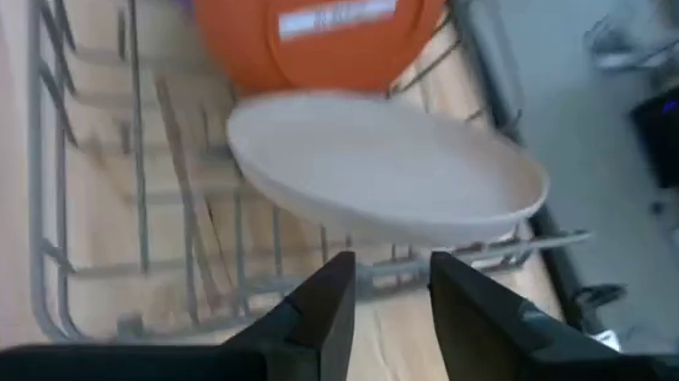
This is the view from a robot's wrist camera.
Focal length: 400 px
Please state the horizontal and vertical adjustment that aligns the gripper's axis with the rack near (133, 108). Give it in centimetres. A rough figure will do. Reply in plain English.
For the TCP to aim directly at the rack near (133, 108), the required in-plane correction is 18 centimeters left and 1 centimeter up.

Would the hand remain short of the rack near (133, 108) following a 17 centimeters forward move along its axis? Write 1 for yes and 0 for no.
1

